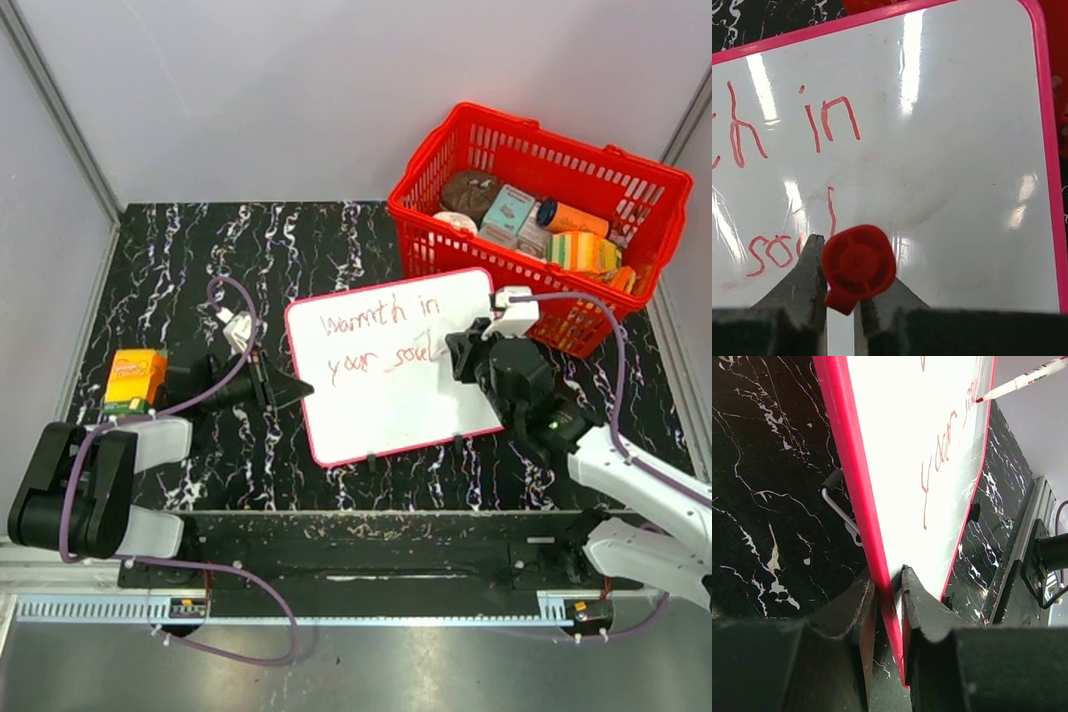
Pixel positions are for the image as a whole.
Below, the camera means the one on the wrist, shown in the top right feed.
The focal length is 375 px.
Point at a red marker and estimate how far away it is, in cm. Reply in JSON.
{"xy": [858, 264], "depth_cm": 7.7}
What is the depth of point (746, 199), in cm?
22.9
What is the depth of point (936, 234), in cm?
20.5
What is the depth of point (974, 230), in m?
0.20
